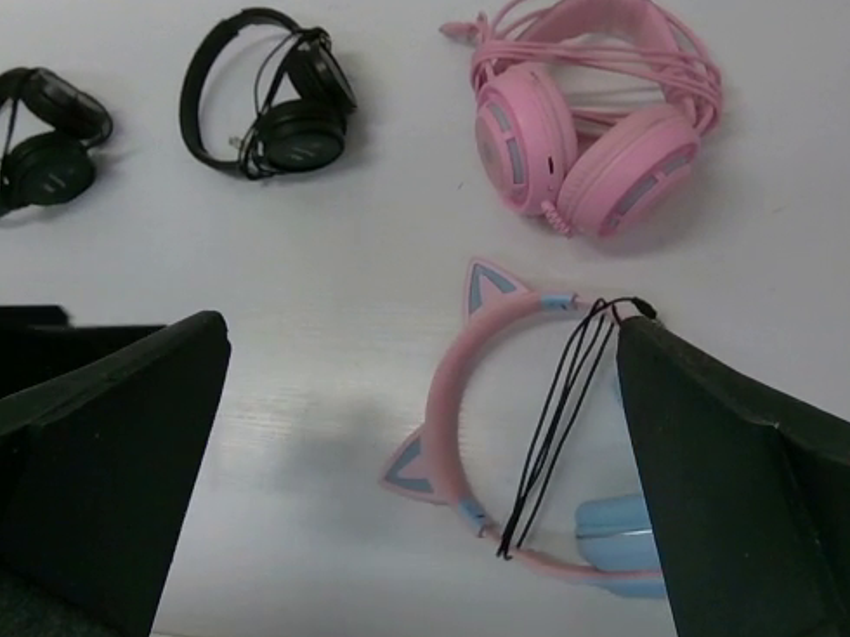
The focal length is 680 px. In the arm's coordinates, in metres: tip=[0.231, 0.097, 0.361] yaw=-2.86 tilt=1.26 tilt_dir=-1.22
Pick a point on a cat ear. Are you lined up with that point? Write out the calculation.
Cat ear: at (405, 476)
Where the gripper would land if lowered straight down: (551, 457)
Offset right in the image ≈ -0.102 m
Offset up in the image ≈ -0.011 m
Image right, in the arm's axes = (cos(yaw), sin(yaw)) = (cos(-2.86), sin(-2.86)) = (-0.961, -0.278)
Image up, in the arm's axes = (-sin(yaw), cos(yaw)) = (0.278, -0.961)
Move = offset right × image right + offset up × image up = -0.102 × (-0.961, -0.278) + (-0.011) × (0.278, -0.961) = (0.095, 0.039) m
Goal = tip + move = (0.231, 0.097) + (0.095, 0.039) = (0.326, 0.136) m
Length of the move = √(0.095² + 0.039²) = 0.103 m
Lined up (within 0.02 m)? 0.103 ≥ 0.02, so no
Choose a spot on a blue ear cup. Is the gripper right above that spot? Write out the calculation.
Blue ear cup: at (613, 525)
Where the gripper would land if lowered straight down: (551, 457)
Offset right in the image ≈ 0.037 m
Offset up in the image ≈ -0.042 m
Image right, in the arm's axes = (cos(yaw), sin(yaw)) = (cos(-2.86), sin(-2.86)) = (-0.961, -0.278)
Image up, in the arm's axes = (-sin(yaw), cos(yaw)) = (0.278, -0.961)
Move = offset right × image right + offset up × image up = 0.037 × (-0.961, -0.278) + (-0.042) × (0.278, -0.961) = (-0.047, 0.030) m
Goal = tip + move = (0.231, 0.097) + (-0.047, 0.030) = (0.184, 0.127) m
Length of the move = √((-0.047)² + 0.030²) = 0.056 m
Lined up (within 0.02 m)? 0.056 ≥ 0.02, so no
